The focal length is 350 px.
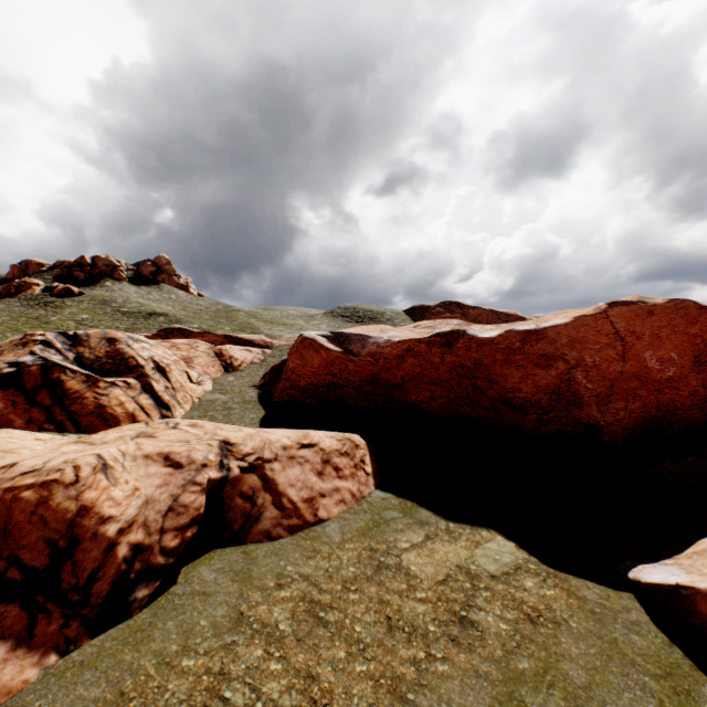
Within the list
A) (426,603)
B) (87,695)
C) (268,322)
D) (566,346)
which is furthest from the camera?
(268,322)

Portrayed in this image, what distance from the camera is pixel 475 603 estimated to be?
1108 centimetres

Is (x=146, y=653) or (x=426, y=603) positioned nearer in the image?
(x=146, y=653)

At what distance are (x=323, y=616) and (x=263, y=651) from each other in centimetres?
184

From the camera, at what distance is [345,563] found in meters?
12.4

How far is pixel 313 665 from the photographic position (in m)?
9.02

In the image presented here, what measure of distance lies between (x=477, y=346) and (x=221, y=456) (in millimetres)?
15369

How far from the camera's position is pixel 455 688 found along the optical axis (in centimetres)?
873

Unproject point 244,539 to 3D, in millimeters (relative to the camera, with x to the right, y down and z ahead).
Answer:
(-4011, 6862, 13031)

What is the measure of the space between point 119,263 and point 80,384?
61458 mm

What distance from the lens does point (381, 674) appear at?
8938 mm

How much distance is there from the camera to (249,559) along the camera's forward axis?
40.2ft

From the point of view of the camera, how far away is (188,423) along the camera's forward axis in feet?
53.8

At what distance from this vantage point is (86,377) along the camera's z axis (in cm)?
1978

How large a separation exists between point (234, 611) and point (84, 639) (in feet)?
11.8

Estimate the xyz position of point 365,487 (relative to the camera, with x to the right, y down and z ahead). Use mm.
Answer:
(545, 6306, 16609)

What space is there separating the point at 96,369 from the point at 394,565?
20531 millimetres

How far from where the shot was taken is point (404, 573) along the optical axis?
476 inches

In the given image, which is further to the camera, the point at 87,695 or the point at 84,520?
the point at 84,520

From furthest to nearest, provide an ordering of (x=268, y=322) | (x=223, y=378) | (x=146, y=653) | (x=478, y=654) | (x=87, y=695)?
(x=268, y=322)
(x=223, y=378)
(x=478, y=654)
(x=146, y=653)
(x=87, y=695)

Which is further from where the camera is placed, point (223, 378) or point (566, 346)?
point (223, 378)

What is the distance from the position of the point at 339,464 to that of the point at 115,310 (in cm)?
5212

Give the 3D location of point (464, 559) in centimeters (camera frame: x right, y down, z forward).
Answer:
(403, 747, 1282)
